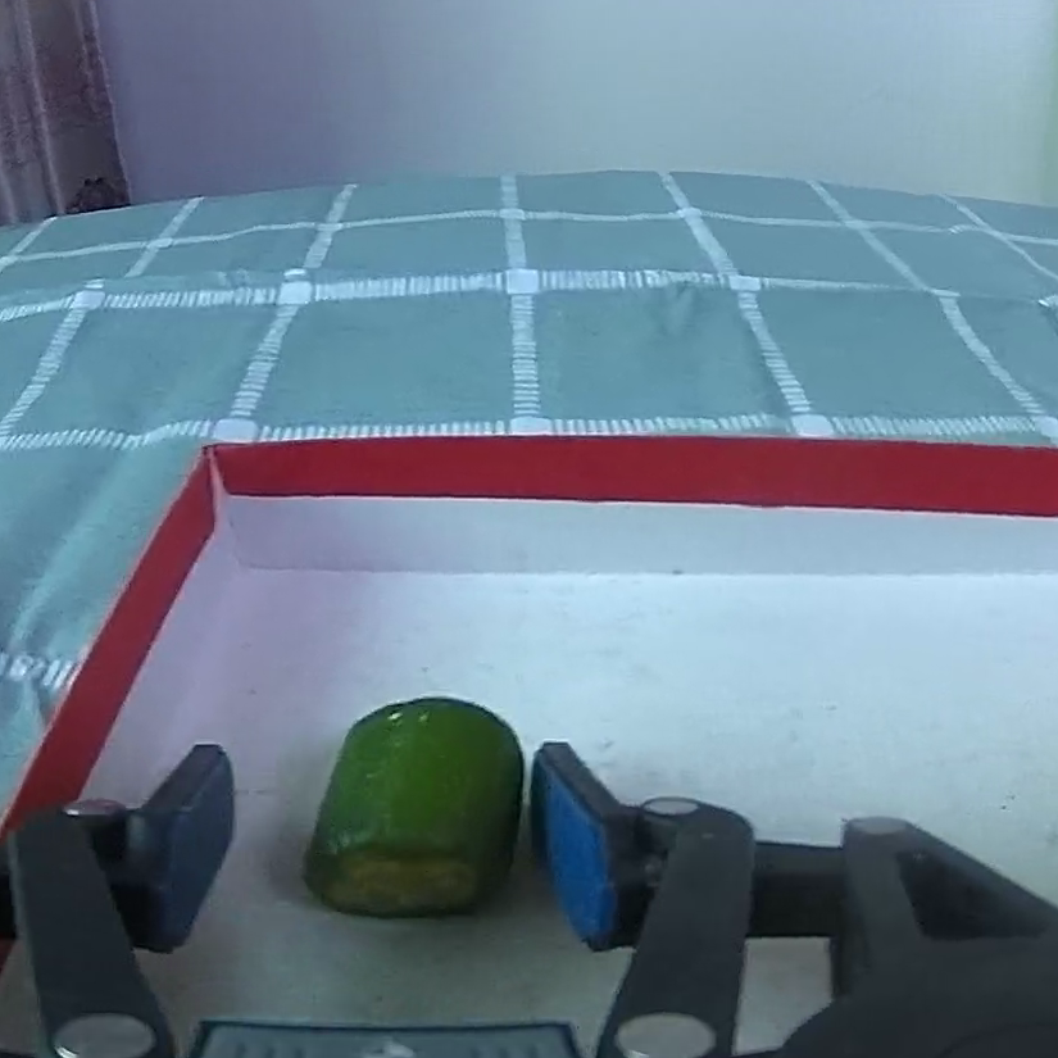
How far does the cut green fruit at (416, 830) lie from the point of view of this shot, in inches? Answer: That's 5.4 inches.
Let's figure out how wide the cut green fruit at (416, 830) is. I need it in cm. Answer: 3.1 centimetres or so.
